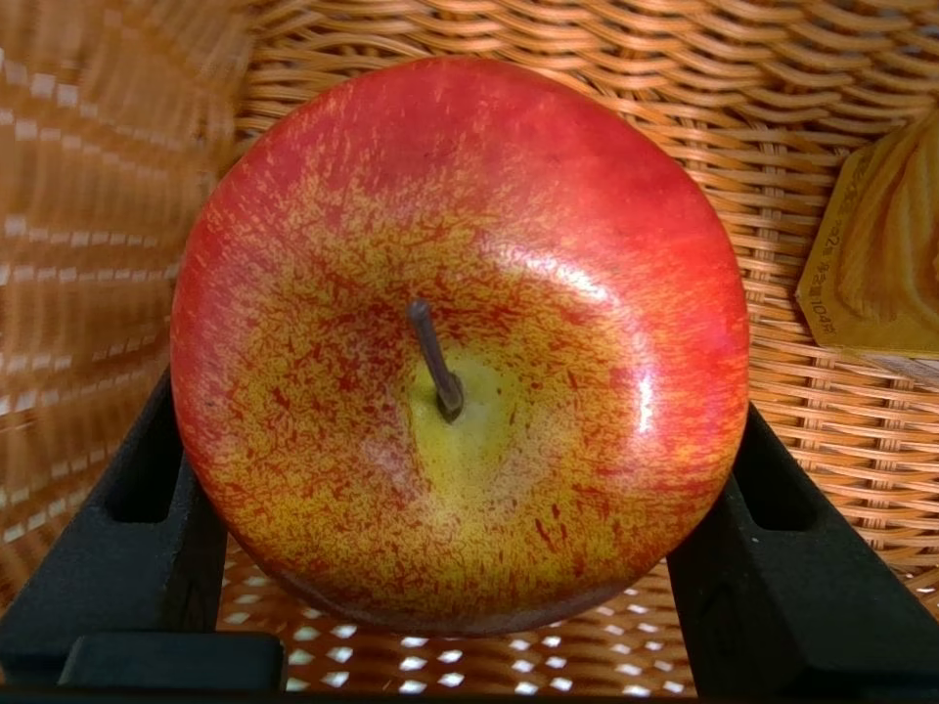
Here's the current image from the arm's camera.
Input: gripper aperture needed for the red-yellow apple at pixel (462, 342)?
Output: 66 millimeters
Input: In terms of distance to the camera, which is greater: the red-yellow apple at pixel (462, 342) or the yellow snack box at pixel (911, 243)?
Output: the yellow snack box
